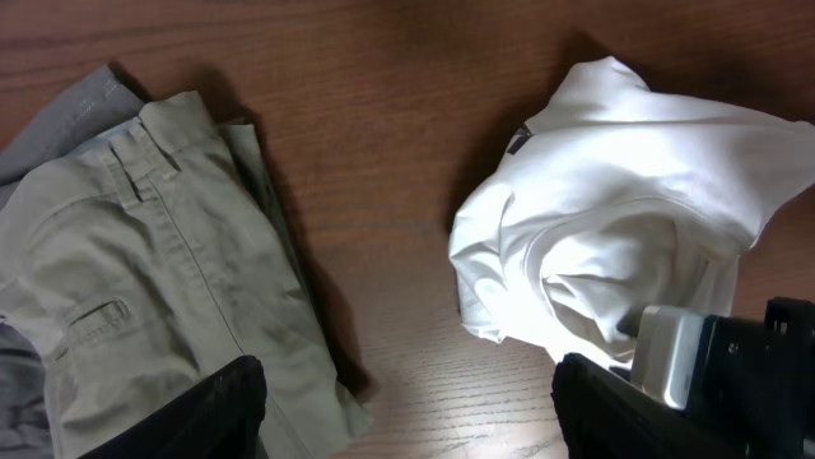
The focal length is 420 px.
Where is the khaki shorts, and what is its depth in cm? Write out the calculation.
Position in the image: (150, 291)
Opposite edges: (42, 359), (286, 260)
Apparent span = sqrt((286 - 42)^2 + (359 - 260)^2) = 263 px
Physical span: about 17.3 cm
Distance from the camera = focal length * physical span / apparent span = 420 * 17.3 / 263 = 27.6 cm
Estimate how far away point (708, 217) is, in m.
0.255
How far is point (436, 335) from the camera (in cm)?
34.6
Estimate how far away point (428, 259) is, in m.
0.343
